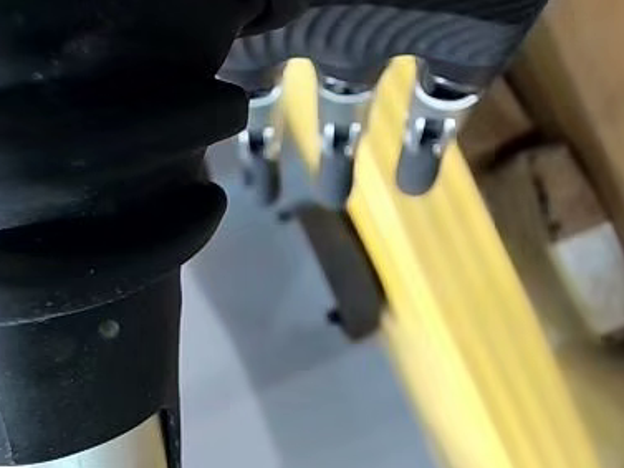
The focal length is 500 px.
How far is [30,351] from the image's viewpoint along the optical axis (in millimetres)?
62

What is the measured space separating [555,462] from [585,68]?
0.371 meters

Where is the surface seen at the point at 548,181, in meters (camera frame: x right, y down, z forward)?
(0.213, -0.047, 0.475)

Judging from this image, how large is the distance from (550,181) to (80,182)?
0.488 m

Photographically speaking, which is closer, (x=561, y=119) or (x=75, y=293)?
(x=75, y=293)

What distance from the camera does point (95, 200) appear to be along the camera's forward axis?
0.057 meters

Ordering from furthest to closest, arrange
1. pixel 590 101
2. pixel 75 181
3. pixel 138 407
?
pixel 590 101, pixel 138 407, pixel 75 181

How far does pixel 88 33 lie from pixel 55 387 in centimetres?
4.7

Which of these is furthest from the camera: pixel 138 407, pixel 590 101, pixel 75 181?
pixel 590 101

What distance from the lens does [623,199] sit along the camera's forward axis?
0.481 metres

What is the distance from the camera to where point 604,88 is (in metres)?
0.480

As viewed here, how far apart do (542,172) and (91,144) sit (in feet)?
1.591

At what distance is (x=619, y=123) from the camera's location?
1.576 ft

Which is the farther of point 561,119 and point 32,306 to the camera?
point 561,119

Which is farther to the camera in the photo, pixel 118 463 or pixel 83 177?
pixel 118 463

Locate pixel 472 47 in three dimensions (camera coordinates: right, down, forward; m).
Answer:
(0.033, -0.039, 0.110)

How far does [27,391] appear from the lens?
0.064 metres

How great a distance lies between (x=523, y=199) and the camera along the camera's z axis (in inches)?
18.81

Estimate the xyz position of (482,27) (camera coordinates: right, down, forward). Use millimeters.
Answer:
(33, -41, 104)

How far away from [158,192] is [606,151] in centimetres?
50.9

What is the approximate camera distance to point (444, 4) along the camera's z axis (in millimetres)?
96

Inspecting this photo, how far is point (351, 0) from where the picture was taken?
0.294ft
